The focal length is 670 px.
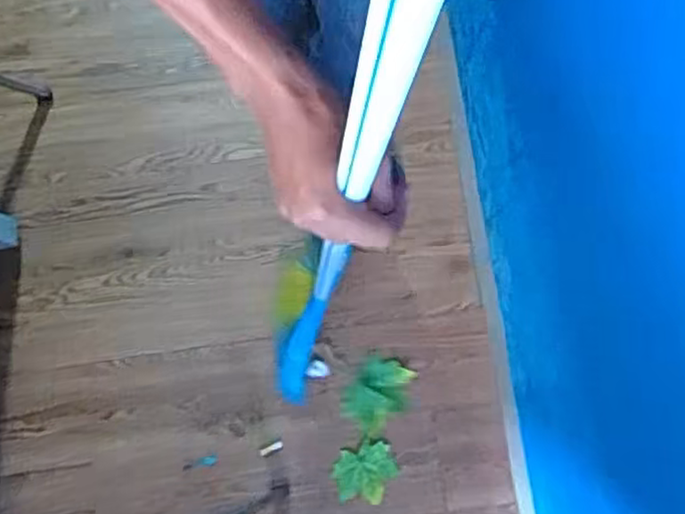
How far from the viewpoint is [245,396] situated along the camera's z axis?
1232mm

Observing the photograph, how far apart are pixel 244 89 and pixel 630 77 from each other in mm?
459

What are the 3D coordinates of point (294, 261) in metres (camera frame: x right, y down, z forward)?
(-0.088, 0.006, 1.246)

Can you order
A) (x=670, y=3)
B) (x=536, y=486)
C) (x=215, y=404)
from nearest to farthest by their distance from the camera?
(x=670, y=3), (x=536, y=486), (x=215, y=404)

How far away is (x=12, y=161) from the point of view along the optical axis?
1.311 meters

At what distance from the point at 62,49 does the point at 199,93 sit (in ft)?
0.958

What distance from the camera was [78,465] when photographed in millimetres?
1226

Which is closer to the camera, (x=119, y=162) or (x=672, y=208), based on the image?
(x=672, y=208)

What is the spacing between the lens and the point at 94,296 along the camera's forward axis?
4.174 ft

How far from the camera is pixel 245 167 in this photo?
1.284 metres

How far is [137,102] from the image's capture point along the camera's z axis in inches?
51.39

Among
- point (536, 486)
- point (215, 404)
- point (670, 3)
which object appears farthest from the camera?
point (215, 404)

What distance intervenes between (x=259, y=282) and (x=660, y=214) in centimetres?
75.9

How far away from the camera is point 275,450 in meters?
1.202

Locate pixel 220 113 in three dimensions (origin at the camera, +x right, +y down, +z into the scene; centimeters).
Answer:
(-23.5, -27.8, 128.9)

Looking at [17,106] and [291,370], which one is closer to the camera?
[291,370]

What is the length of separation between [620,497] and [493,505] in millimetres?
505

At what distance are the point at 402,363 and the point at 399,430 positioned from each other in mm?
115

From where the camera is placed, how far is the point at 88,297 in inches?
50.01

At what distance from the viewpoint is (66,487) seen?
1.217m

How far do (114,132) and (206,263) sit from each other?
316 mm

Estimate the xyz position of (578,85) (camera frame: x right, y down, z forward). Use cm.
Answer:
(26.4, -19.1, 73.2)

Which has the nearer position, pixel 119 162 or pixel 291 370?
pixel 291 370
